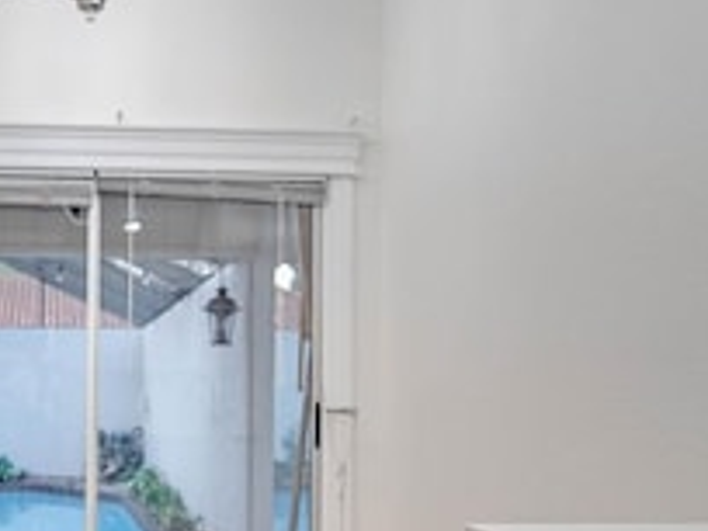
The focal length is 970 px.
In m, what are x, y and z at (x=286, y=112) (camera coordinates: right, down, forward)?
(-0.31, -0.61, 4.11)

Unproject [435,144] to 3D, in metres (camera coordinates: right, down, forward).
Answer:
(0.24, -0.41, 3.69)

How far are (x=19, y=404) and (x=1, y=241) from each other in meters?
0.67

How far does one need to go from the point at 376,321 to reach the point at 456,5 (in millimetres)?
1226

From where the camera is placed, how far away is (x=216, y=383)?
397 cm

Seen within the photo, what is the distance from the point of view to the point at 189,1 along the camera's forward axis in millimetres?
4051

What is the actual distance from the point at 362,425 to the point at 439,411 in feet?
2.06

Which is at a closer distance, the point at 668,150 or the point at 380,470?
the point at 668,150

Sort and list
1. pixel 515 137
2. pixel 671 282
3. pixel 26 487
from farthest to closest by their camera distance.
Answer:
pixel 26 487 > pixel 515 137 > pixel 671 282

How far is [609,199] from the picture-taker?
8.58 ft

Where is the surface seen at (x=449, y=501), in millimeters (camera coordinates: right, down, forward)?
(294, 796, 3349)

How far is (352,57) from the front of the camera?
4.23 m

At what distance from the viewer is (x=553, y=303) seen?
2.82 m

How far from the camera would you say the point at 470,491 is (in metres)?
3.20

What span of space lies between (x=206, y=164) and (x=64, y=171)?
0.57 metres

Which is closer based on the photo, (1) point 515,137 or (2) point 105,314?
(1) point 515,137

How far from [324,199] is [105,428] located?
1.30 meters

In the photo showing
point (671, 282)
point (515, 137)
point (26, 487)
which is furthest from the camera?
point (26, 487)

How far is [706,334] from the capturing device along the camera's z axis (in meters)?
2.22

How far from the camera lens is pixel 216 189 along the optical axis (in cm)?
404

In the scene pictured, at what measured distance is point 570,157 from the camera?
2.80 m

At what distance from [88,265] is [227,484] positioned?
1.07m

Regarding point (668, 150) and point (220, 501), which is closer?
point (668, 150)
